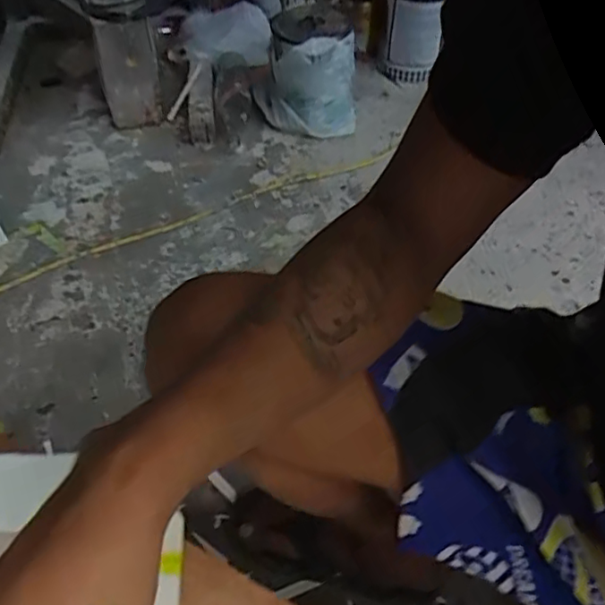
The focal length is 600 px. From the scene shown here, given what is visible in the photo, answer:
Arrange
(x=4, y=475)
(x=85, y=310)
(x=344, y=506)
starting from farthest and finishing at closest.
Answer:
(x=85, y=310) → (x=344, y=506) → (x=4, y=475)

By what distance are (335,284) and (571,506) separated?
0.770ft

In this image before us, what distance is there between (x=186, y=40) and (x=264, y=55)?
7.14 inches

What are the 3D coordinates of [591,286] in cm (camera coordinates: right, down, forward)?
(49.4, -2.7, 103.5)

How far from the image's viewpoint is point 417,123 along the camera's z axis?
0.350m

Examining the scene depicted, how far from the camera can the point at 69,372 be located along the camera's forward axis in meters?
0.929

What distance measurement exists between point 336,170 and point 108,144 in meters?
0.499

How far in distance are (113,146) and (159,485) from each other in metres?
1.187

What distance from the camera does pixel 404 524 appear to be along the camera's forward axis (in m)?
0.459

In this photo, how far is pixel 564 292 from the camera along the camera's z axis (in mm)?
1035

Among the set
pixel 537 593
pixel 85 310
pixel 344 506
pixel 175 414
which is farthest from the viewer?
pixel 85 310

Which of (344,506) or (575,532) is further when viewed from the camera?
(344,506)

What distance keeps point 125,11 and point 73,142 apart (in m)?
0.293

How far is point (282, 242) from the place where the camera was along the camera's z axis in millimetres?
1100

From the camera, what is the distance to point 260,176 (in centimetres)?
119.9

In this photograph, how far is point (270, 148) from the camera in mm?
1262

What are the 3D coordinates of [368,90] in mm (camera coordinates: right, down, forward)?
(157, -507, 1448)

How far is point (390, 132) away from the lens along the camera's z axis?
129.2cm

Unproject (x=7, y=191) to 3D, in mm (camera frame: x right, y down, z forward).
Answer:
(-567, -214, 1164)

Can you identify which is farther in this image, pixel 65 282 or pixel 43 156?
pixel 43 156

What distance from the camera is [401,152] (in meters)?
0.362

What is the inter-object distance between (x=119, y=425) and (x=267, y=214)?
2.969 ft
